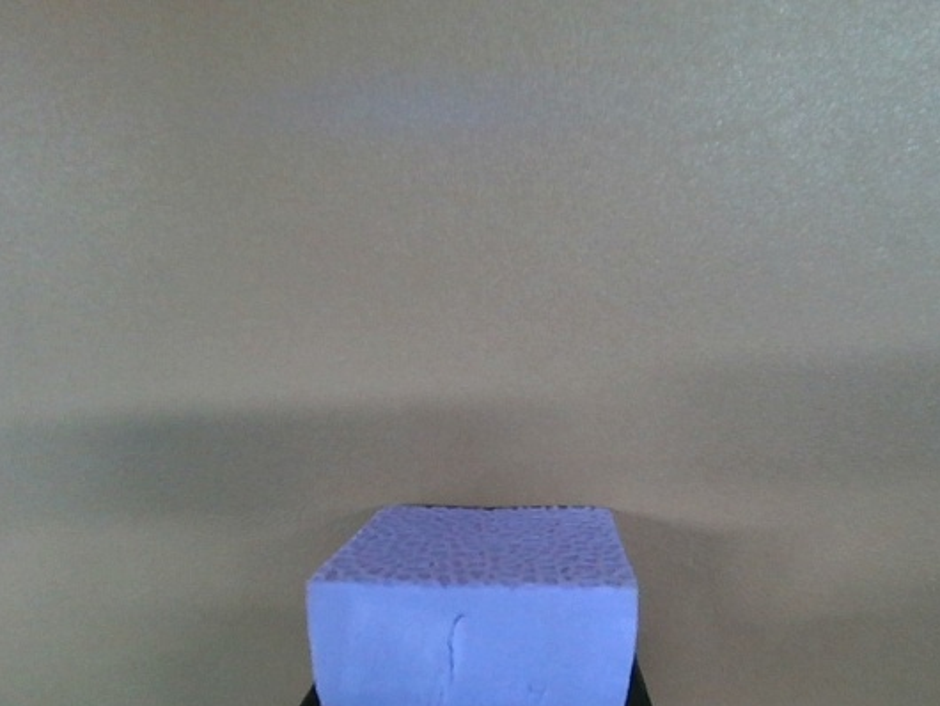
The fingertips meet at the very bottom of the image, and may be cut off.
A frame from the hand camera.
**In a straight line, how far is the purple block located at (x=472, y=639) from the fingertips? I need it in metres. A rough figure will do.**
0.05

